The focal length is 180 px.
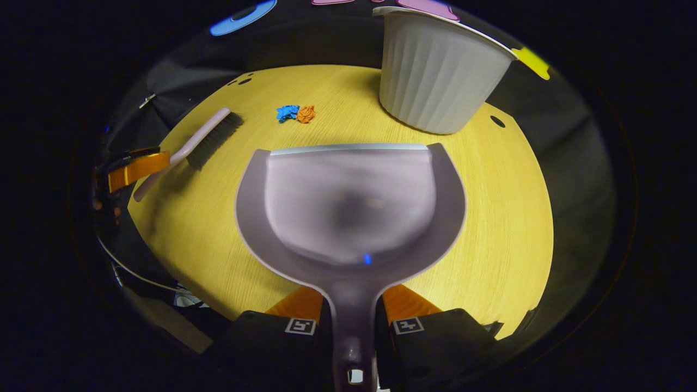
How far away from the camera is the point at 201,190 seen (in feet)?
0.737

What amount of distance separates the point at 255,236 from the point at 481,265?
11.02 inches

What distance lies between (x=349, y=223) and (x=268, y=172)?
0.375 ft

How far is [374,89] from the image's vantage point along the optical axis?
0.346 metres

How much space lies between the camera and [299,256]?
0.156m

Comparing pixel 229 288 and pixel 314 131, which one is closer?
pixel 229 288

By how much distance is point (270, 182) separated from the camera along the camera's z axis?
7.23 inches

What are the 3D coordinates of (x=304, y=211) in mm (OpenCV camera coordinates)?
(-47, 13, 177)

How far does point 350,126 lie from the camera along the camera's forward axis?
0.275 metres

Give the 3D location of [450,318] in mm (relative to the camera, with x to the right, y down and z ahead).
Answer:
(54, 71, 60)

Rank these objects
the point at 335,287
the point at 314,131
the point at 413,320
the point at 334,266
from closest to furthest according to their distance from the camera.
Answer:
1. the point at 413,320
2. the point at 335,287
3. the point at 334,266
4. the point at 314,131

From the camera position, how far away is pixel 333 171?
185mm

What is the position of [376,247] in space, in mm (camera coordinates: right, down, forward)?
(27, 52, 164)

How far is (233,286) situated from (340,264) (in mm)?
158

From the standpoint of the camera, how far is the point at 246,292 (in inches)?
6.51

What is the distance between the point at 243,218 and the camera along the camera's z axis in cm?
13.5

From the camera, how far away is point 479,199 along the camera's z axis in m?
0.218

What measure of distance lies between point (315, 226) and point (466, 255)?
20.0 cm

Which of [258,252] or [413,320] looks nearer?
[413,320]

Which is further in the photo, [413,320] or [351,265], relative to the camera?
[351,265]

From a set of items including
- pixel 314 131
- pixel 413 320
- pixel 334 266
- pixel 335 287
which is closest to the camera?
pixel 413 320

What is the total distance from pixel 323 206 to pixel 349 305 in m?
0.113

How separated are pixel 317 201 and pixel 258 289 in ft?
0.484
